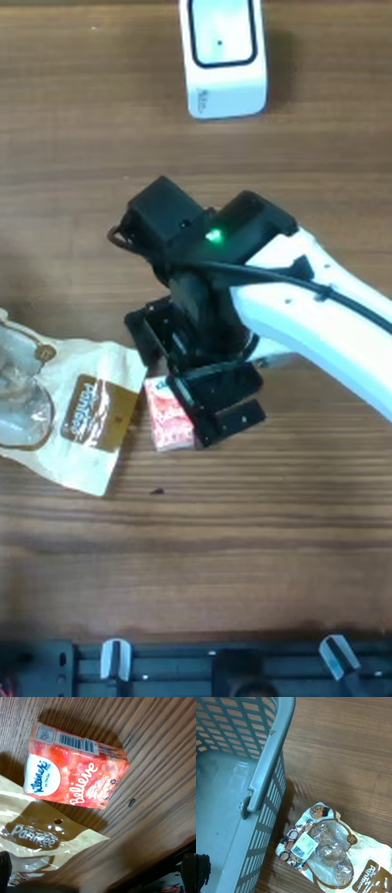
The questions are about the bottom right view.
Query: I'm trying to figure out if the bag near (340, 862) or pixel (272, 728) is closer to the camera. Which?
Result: Pixel (272, 728).
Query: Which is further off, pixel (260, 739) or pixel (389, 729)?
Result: Pixel (389, 729).
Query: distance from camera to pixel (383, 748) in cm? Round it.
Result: 48 centimetres.
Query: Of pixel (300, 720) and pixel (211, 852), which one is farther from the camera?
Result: Pixel (300, 720).
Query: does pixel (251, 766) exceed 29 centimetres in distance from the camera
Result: Yes.
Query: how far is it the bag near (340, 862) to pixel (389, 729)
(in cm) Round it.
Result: 35 centimetres.
